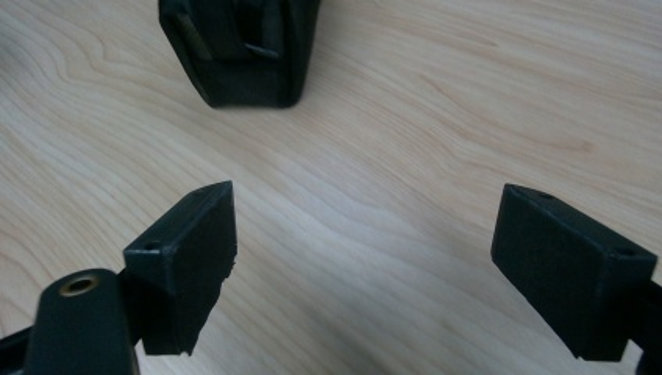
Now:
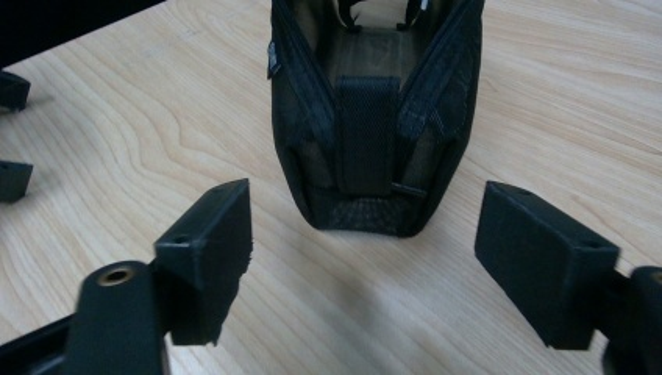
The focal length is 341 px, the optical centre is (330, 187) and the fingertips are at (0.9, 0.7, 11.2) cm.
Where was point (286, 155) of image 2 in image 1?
[166, 25]
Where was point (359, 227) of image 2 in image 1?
[245, 100]
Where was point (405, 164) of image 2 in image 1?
[258, 28]
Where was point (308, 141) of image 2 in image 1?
[181, 13]
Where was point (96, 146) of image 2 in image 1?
[25, 64]
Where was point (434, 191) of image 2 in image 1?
[292, 59]
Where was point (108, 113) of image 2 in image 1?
[36, 39]
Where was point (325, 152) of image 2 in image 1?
[193, 21]
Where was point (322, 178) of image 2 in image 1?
[203, 52]
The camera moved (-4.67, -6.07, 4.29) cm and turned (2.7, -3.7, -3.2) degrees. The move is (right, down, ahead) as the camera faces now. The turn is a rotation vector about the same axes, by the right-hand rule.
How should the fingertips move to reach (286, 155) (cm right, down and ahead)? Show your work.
In image 1: (166, 25)
Lens distortion: small
With the camera's turn undone = (166, 25) rotated by (-2.7, 3.7, 3.2) degrees = (204, 41)
Parallax in y = 41 − 155 = -114 px
Pixels from centre = 41 − 187 = -146 px
Depth = (focal length × move down − pixels from centre × move ahead) ÷ parallax = (341 × (-6.07) − (-146) × 4.29) ÷ (-114) = (-2069.87 − (-626.34)) ÷ (-114) = -1443.53 ÷ (-114) = 12.7 cm
Right of the camera = (x − centre x) × depth ÷ focal length = (286 − 330) × 12.7 ÷ 341 = -1.6 cm
Down from the camera = (y − centre y) × depth ÷ focal length = (155 − 187) × 12.7 ÷ 341 = -1.2 cm
From the fingertips = (right, down, depth) − fingertips = (-1.6, -1.2, 12.7) − (0.9, 0.7, 11.2) = (-2.5, -1.9, 1.5) cm
Between the fingers? no
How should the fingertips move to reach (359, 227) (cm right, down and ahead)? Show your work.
In image 1: (245, 100)
Lens distortion: small
With the camera's turn undone = (245, 100) rotated by (-2.7, 3.7, 3.2) degrees = (273, 114)
Parallax in y = 114 − 227 = -113 px
Pixels from centre = 114 − 187 = -73 px
Depth = (focal length × move down − pixels from centre × move ahead) ÷ parallax = (341 × (-6.07) − (-73) × 4.29) ÷ (-113) = (-2069.87 − (-313.17)) ÷ (-113) = -1756.7 ÷ (-113) = 15.5 cm
Right of the camera = (x − centre x) × depth ÷ focal length = (359 − 330) × 15.5 ÷ 341 = 1.3 cm
Down from the camera = (y − centre y) × depth ÷ focal length = (227 − 187) × 15.5 ÷ 341 = 1.8 cm
From the fingertips = (right, down, depth) − fingertips = (1.3, 1.8, 15.5) − (0.9, 0.7, 11.2) = (0.4, 1.1, 4.3) cm
Between the fingers? no
